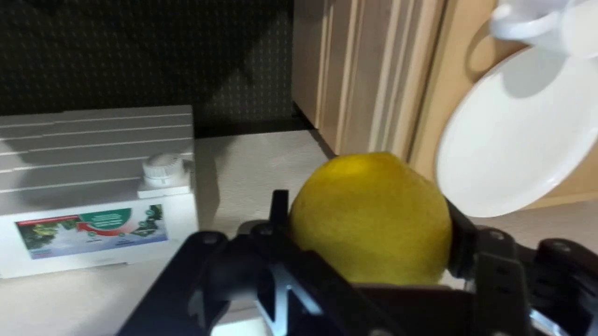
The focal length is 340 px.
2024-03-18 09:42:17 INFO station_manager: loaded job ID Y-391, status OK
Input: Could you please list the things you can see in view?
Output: I can see a black gripper, a rounded yellow object, a white box with a knob and a colorful label, white dishware, wood-toned panels and a dark dotted panel.
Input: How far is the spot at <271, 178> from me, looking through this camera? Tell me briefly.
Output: About 84.6 centimeters.
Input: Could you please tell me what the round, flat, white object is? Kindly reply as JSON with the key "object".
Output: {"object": "plate"}
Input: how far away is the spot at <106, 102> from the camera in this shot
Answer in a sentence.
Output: I'd estimate 103.5 centimeters.
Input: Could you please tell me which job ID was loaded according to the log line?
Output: Job ID Y-391
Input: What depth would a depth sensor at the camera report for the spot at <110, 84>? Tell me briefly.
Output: Somewhere near 101.3 centimeters.
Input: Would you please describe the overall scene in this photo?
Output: A black gripper is holding a rounded yellow object above a pale surface. A white box with a slatted top, a knob and a colorful label sits to one side, and white dishware is on the other. Behind them are a dark dotted panel and some wood-toned panels.
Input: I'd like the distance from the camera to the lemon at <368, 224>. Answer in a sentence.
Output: The camera is 12.4 centimeters from the lemon at <368, 224>.
